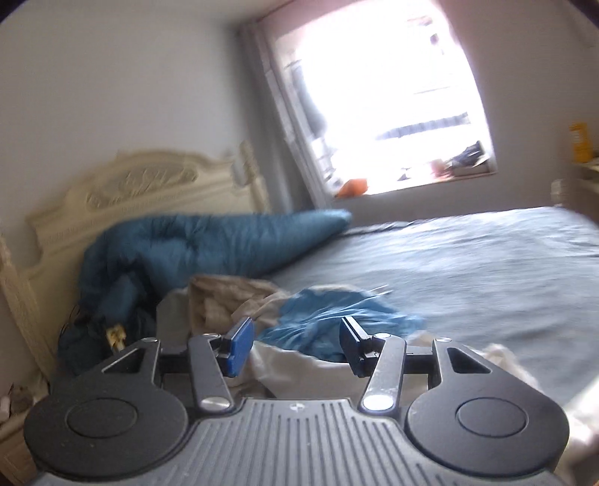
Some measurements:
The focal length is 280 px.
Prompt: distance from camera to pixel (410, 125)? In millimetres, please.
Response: ~2345 mm.

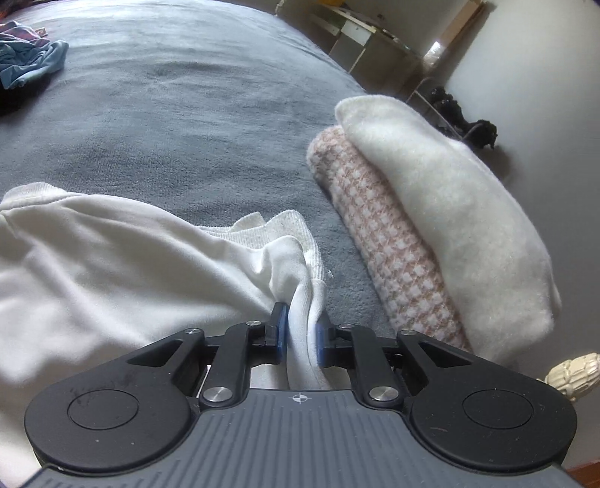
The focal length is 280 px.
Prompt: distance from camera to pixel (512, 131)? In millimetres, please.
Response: ~1032 mm.

